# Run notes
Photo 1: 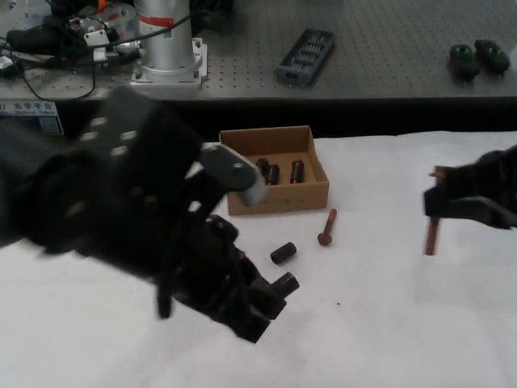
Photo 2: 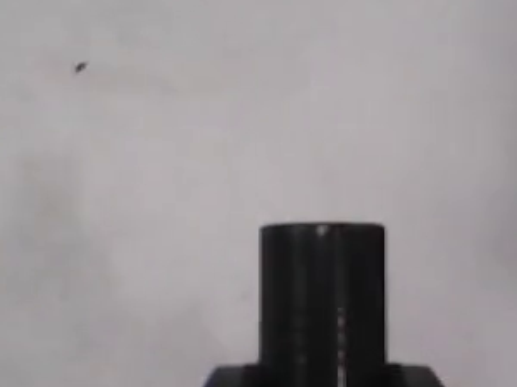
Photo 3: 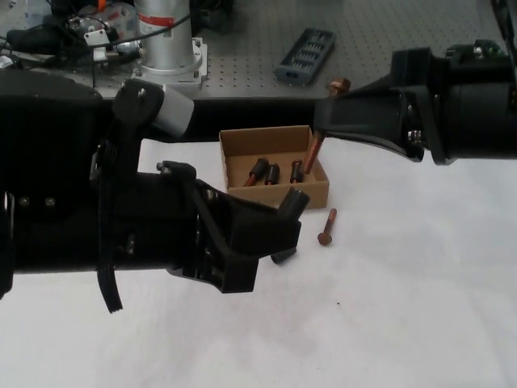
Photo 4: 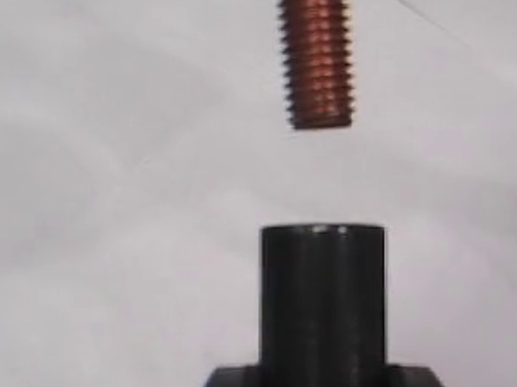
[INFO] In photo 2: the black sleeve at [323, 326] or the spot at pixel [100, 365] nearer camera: black sleeve at [323, 326]
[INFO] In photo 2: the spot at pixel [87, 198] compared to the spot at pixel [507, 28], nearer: spot at pixel [87, 198]
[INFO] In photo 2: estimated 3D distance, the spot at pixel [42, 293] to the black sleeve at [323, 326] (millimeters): 157
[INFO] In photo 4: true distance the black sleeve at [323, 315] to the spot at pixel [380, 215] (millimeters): 448
